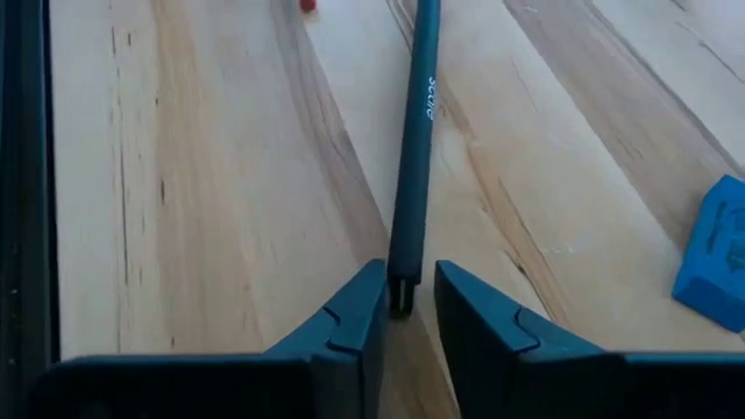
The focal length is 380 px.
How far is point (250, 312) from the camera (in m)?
0.106
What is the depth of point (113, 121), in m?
0.129
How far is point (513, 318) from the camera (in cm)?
7.0
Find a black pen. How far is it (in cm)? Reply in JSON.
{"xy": [414, 139], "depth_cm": 12.1}
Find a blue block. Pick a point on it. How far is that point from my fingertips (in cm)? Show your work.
Where the fingertips would meet: at (416, 274), depth ≈ 10.9 cm
Blue block: at (711, 268), depth ≈ 10.9 cm
Forward = object depth - fingertip depth = 10.9 - 10.9 = 0.0 cm
Right of the fingertips ≈ 8.6 cm
Down from the fingertips ≈ -0.2 cm
Total distance = √(forward² + right² + down²) = √(0.0² + 8.6² + (-0.2)²) = 8.6 cm
